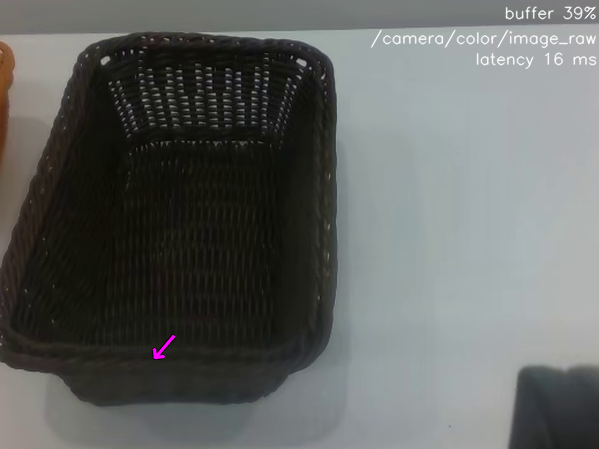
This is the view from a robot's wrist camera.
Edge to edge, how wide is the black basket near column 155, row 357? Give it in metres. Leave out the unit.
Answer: 0.198
